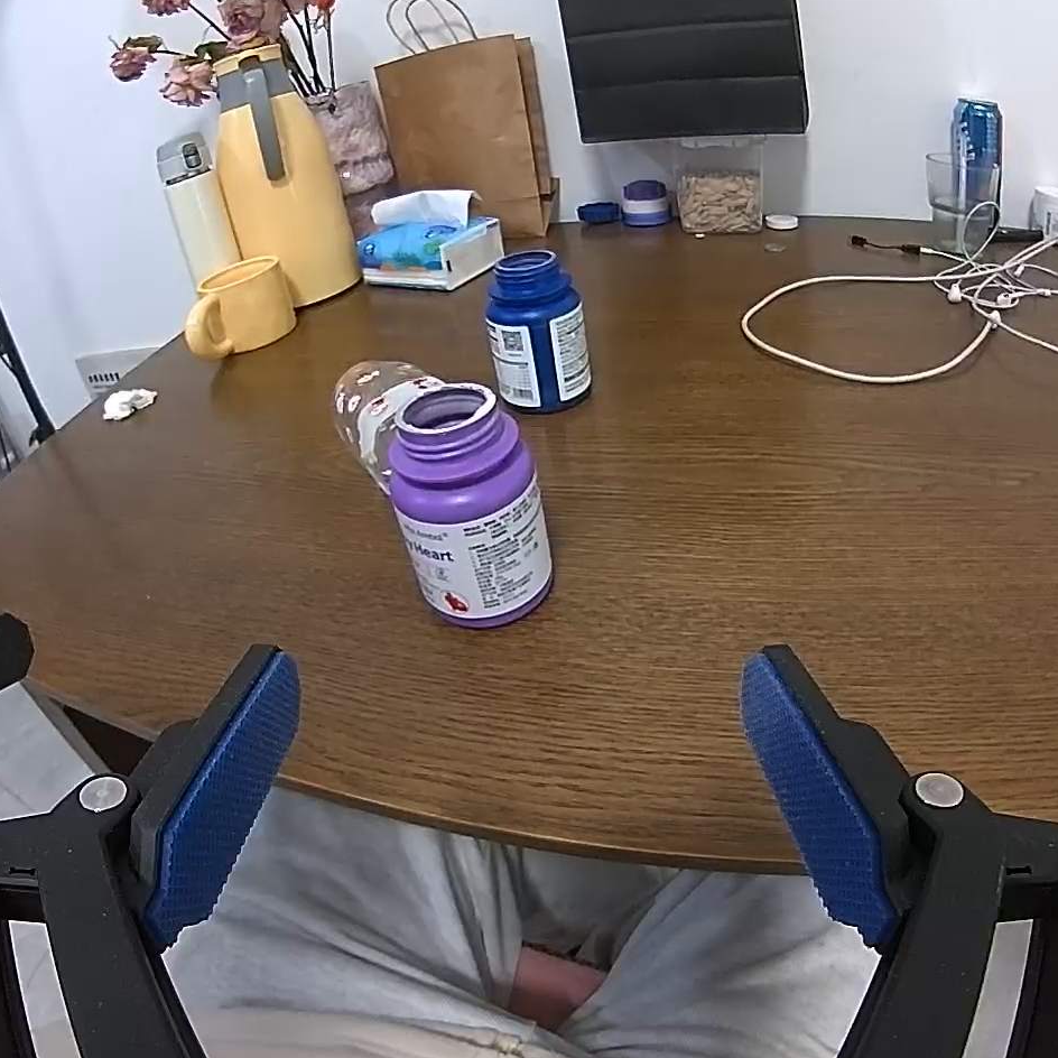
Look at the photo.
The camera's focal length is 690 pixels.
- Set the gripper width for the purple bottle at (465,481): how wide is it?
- To grasp the purple bottle at (465,481), the gripper must open about 58 millimetres.
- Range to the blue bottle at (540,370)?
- Measured from the camera, the blue bottle at (540,370) is 436 millimetres away.
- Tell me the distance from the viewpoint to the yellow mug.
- The distance from the camera to the yellow mug comes out to 644 millimetres.
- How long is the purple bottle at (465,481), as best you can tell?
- In real life, the purple bottle at (465,481) is about 105 millimetres long.
